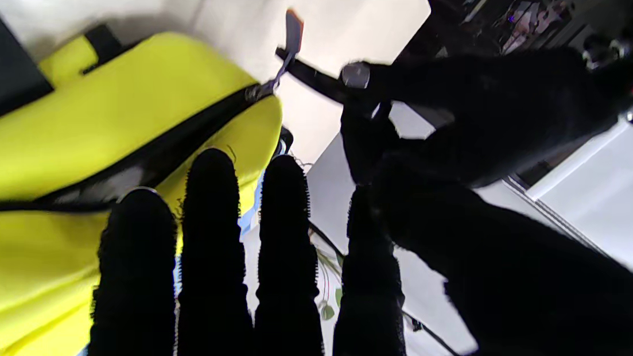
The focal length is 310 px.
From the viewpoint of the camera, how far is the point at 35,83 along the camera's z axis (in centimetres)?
13.0

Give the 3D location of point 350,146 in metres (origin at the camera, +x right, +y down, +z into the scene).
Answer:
(0.021, -0.019, 0.194)

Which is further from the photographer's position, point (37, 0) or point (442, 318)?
point (442, 318)

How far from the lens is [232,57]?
0.256 m

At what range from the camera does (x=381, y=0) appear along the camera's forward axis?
0.420m

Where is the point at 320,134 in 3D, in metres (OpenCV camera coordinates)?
(0.008, -0.092, 0.652)

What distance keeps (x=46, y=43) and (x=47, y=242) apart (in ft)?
0.304

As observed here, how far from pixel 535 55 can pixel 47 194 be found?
240 millimetres

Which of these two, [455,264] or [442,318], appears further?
[442,318]

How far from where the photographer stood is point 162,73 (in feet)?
0.538

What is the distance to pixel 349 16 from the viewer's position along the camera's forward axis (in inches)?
14.91

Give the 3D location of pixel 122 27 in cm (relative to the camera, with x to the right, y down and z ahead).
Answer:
(-10.6, -8.2, 16.5)

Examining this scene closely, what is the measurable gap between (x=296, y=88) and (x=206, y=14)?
0.666 ft

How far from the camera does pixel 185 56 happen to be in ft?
0.572

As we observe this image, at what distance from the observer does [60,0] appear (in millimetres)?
133

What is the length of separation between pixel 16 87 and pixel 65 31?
37 mm

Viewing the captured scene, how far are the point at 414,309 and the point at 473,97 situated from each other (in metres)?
1.010

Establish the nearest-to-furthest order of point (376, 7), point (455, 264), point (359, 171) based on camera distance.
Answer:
point (455, 264)
point (359, 171)
point (376, 7)

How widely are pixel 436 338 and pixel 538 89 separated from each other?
1.049 m

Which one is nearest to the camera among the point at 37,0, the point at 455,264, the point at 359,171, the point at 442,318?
the point at 455,264

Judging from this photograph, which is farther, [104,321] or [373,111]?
[373,111]

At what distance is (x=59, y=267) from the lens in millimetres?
129

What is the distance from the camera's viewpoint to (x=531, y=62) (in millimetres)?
155
